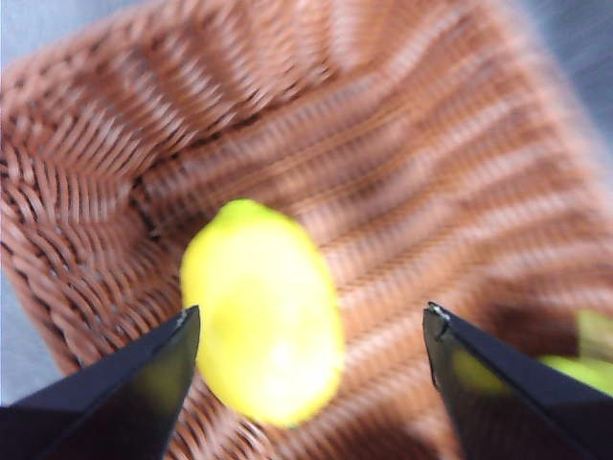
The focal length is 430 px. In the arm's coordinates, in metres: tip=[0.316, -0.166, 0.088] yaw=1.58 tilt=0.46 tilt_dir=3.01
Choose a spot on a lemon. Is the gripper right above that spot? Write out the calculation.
Lemon: pixel (254, 272)
Going straight down, the gripper lands at: (309, 313)
Offset right in the picture: about -0.019 m
Offset up in the picture: about 0.014 m
Picture right, in the arm's axes = (cos(yaw), sin(yaw)) = (cos(1.58), sin(1.58)) = (-0.009, 1.000)
Picture up, in the arm's axes = (-sin(yaw), cos(yaw)) = (-1.000, -0.009)
Move = offset right * picture right + offset up * picture up = -0.019 * (-0.009, 1.000) + 0.014 * (-1.000, -0.009) = (-0.014, -0.019) m
Goal = tip + move = (0.316, -0.166) + (-0.014, -0.019) = (0.302, -0.185) m
Length of the move = sqrt((-0.014)^2 + (-0.019)^2) = 0.024 m
Lined up (within 0.02 m)? 0.024 >= 0.02, so no
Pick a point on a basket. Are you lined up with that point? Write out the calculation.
Basket: pixel (407, 126)
Going straight down, the gripper lands at: (309, 313)
Offset right in the picture: about 0.052 m
Offset up in the picture: about 0.087 m
Picture right, in the arm's axes = (cos(yaw), sin(yaw)) = (cos(1.58), sin(1.58)) = (-0.009, 1.000)
Picture up, in the arm's axes = (-sin(yaw), cos(yaw)) = (-1.000, -0.009)
Move = offset right * picture right + offset up * picture up = 0.052 * (-0.009, 1.000) + 0.087 * (-1.000, -0.009) = (-0.087, 0.051) m
Goal = tip + move = (0.316, -0.166) + (-0.087, 0.051) = (0.229, -0.115) m
Length of the move = sqrt((-0.087)^2 + 0.051^2) = 0.101 m
Lined up (within 0.02 m)? 0.101 >= 0.02, so no
